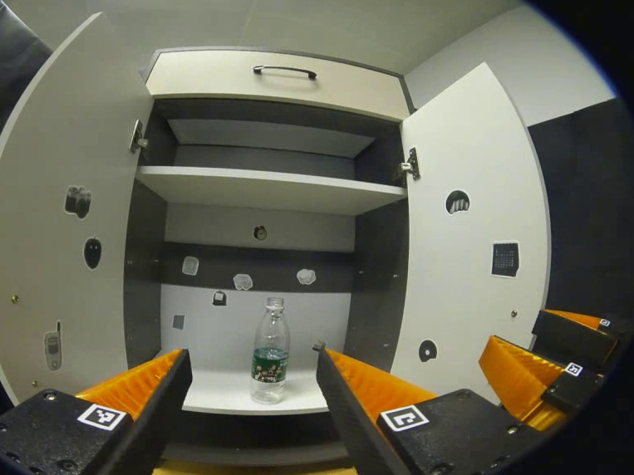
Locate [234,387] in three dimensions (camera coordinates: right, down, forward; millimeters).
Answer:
(-136, 322, 407)

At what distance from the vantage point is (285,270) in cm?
61.1

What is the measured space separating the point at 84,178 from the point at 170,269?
1.320 ft

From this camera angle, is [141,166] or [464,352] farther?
[141,166]

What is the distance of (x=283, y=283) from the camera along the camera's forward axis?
0.607 meters

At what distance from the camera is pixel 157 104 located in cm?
34.2

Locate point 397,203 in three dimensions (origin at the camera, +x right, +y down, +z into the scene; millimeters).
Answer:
(158, -73, 494)

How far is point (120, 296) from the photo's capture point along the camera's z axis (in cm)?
28.3

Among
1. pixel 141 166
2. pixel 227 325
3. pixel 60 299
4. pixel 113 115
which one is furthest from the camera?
pixel 227 325

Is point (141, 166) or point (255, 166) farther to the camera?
point (255, 166)

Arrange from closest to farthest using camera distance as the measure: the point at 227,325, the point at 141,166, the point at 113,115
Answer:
the point at 113,115 < the point at 141,166 < the point at 227,325

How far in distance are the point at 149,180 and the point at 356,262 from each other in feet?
1.619

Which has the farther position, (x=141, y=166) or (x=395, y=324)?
(x=395, y=324)

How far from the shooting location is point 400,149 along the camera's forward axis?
46.2 cm

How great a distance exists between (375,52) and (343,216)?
1.592 meters

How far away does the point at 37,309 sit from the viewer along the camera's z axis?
0.378 feet

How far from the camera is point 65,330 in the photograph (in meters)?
0.150

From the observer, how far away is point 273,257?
608 mm

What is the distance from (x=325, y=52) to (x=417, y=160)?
1.599 meters

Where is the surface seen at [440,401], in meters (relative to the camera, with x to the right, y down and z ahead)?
(0.052, 0.069, 0.075)

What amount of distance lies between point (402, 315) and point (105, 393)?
0.431m

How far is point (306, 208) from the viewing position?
0.598 meters

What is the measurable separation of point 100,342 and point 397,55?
2.157 meters
